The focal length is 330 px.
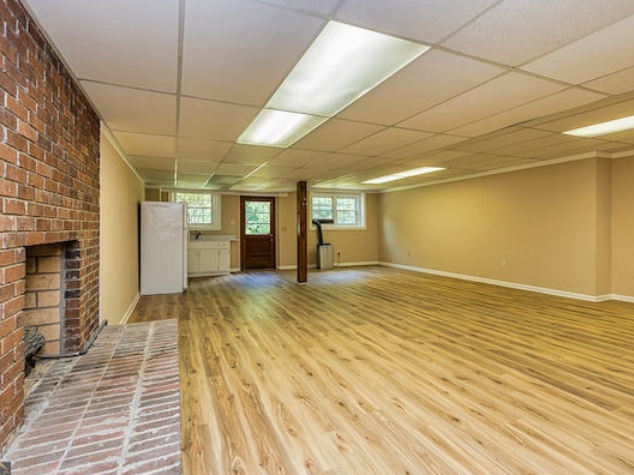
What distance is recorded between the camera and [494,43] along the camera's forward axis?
5.73ft

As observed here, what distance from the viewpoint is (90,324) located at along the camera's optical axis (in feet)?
8.51

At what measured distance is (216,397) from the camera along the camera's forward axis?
2.20 m

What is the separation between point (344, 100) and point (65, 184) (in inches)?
78.8

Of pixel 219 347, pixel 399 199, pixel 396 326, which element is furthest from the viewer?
pixel 399 199

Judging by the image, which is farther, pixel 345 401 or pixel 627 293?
pixel 627 293

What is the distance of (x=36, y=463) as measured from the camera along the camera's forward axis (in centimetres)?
130

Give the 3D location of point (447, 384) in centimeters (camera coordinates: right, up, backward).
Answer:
(95, -106, -239)

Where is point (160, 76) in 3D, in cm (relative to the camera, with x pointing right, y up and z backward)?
(-101, 104, -209)

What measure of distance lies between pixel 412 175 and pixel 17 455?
6.60 meters

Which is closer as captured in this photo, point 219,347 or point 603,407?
point 603,407

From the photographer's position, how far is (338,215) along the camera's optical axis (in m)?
9.46

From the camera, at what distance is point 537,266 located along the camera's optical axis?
5.58 m

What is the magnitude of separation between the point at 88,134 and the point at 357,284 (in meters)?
5.04

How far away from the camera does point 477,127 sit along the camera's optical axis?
10.7 feet

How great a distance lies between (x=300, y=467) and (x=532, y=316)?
380 centimetres

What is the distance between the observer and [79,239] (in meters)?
2.31

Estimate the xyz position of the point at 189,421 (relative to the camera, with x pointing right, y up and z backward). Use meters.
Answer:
(-0.74, -1.07, -1.92)

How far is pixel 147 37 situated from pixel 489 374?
316 centimetres

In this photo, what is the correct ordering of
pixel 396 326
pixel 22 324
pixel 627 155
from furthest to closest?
1. pixel 627 155
2. pixel 396 326
3. pixel 22 324

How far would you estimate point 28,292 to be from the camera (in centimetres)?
222

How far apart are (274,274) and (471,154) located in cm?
520

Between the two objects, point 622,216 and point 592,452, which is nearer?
point 592,452
